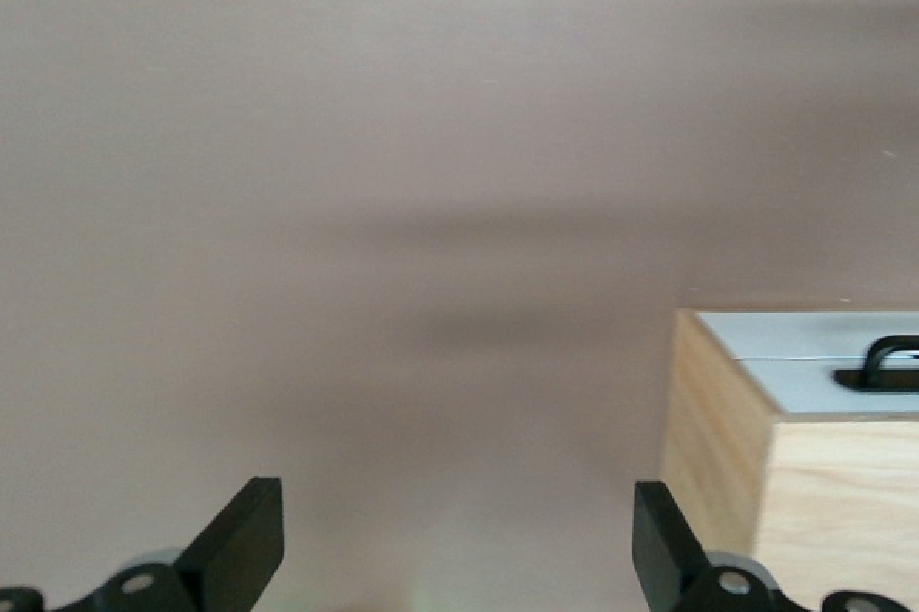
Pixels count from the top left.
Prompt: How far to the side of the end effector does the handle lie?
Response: Right: 289 mm

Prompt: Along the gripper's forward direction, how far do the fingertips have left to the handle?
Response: About 257 mm

